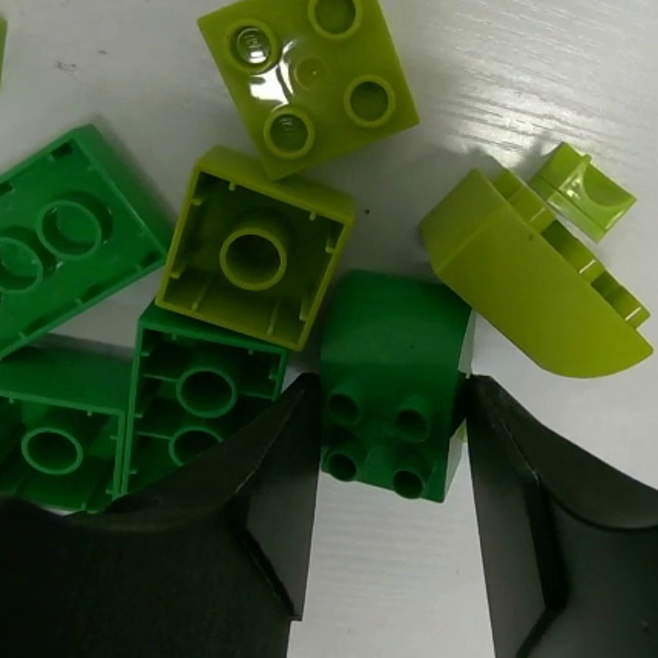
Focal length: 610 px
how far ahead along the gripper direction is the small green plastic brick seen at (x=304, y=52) 2.3 centimetres.
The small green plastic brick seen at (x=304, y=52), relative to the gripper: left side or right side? Left.
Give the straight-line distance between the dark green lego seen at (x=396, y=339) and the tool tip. 2.3 centimetres.
